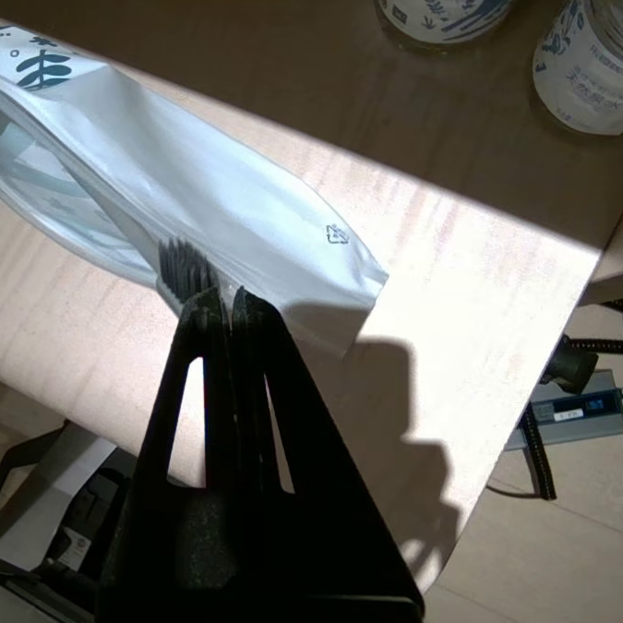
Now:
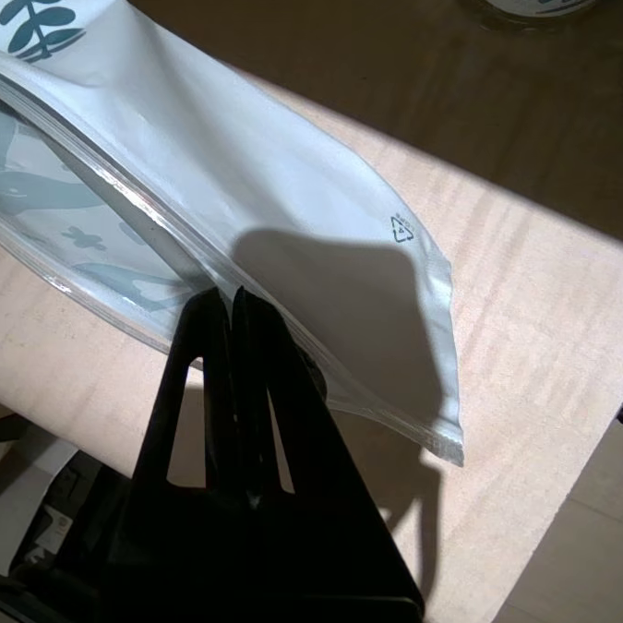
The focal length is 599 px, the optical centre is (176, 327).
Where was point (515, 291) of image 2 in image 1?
[448, 269]
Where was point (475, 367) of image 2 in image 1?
[418, 338]
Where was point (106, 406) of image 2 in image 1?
[105, 383]
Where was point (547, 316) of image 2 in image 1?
[477, 289]
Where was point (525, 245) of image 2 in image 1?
[455, 231]
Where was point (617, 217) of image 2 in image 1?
[531, 203]
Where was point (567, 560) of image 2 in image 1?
[587, 581]
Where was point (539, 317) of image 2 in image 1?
[470, 290]
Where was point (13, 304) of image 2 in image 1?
[26, 300]
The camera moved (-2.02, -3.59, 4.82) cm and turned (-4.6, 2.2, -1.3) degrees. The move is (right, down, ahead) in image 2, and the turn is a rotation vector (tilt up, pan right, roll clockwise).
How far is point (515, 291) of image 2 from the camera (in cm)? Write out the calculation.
Same point in image 1: (448, 269)
Lens distortion: small
With the camera's turn undone = (448, 269) rotated by (4.6, -2.2, 1.3) degrees = (425, 227)
Shift in x = 425 − 515 = -90 px
Pixels from centre = 425 − 176 = 249 px
Depth = (focal length × move right − pixels from centre × move ahead) ÷ shift = (599 × (-2.02) − 249 × 4.82) ÷ (-90) = (-1209.98 − 1200.18) ÷ (-90) = -2410.16 ÷ (-90) = 26.8 cm
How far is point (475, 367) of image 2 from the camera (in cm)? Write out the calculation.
Same point in image 1: (418, 338)
Lens distortion: small
With the camera's turn undone = (418, 338) rotated by (4.6, -2.2, 1.3) degrees = (392, 295)
Shift in x = 392 − 475 = -83 px
Pixels from centre = 392 − 176 = 216 px
Depth = (focal length × move right − pixels from centre × move ahead) ÷ shift = (599 × (-2.02) − 216 × 4.82) ÷ (-83) = (-1209.98 − 1041.12) ÷ (-83) = -2251.1 ÷ (-83) = 27.1 cm
